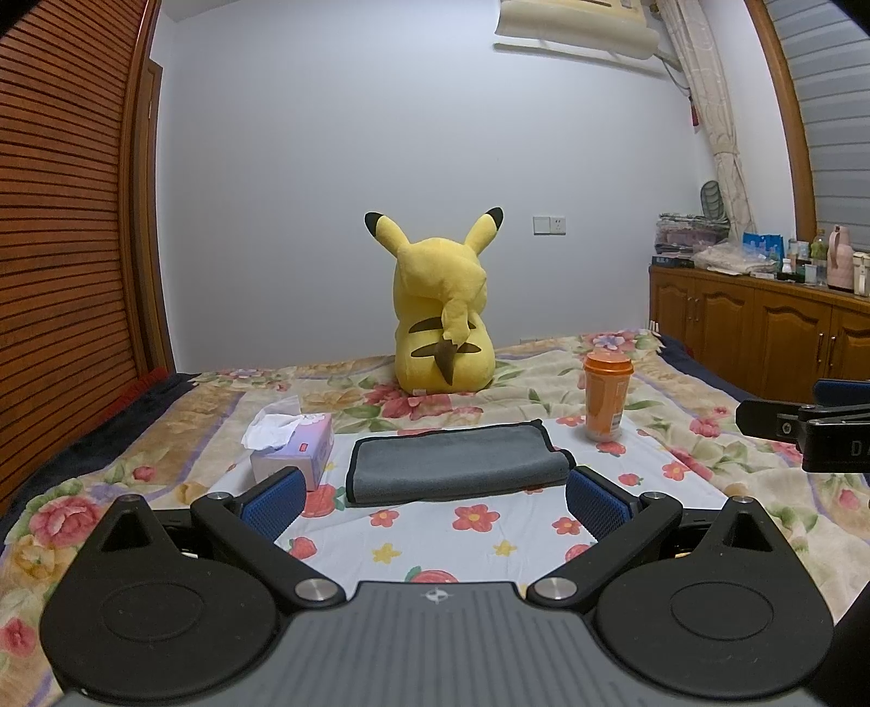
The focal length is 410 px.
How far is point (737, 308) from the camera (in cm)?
130.3
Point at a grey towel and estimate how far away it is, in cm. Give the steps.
Location: (442, 465)
Edge pixels: (347, 475), (568, 452)
Apparent size = sqrt((568 - 347)**2 + (475 - 452)**2) = 222 px
Actual size ~ 29.6 cm
Distance from the camera = focal length * actual size / apparent size = 410 * 29.6 / 222 = 54.7 cm
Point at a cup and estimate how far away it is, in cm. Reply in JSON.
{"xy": [608, 371], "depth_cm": 57.7}
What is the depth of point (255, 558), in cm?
6.7
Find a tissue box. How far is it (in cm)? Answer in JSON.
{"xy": [309, 447], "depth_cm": 52.2}
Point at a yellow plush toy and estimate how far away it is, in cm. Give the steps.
Location: (445, 352)
Edge pixels: (434, 238), (440, 392)
Apparent size = sqrt((440 - 434)**2 + (392 - 238)**2) = 154 px
Actual size ~ 35.2 cm
Distance from the camera = focal length * actual size / apparent size = 410 * 35.2 / 154 = 93.7 cm
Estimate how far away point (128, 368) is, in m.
0.79
